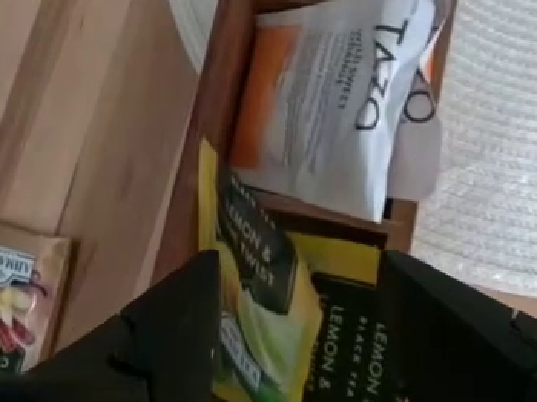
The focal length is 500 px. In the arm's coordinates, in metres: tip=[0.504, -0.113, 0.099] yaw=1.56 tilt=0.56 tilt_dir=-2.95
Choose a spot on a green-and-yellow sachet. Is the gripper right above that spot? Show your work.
Green-and-yellow sachet: pixel (260, 296)
Spot straight below the gripper: (311, 271)
Offset right in the picture ≈ -0.015 m
Offset up in the picture ≈ -0.007 m
Picture right, in the arm's axes = (cos(yaw), sin(yaw)) = (cos(1.56), sin(1.56)) = (0.011, 1.000)
Picture up, in the arm's axes = (-sin(yaw), cos(yaw)) = (-1.000, 0.011)
Move = offset right · picture right + offset up · picture up = -0.015 · (0.011, 1.000) + (-0.007) · (-1.000, 0.011) = (0.007, -0.015) m
New position = tip + move = (0.504, -0.113) + (0.007, -0.015) = (0.511, -0.128) m
Distance to move = √(0.007² + (-0.015)²) = 0.017 m
Lined up (within 0.02 m)? 0.017 < 0.02, so yes
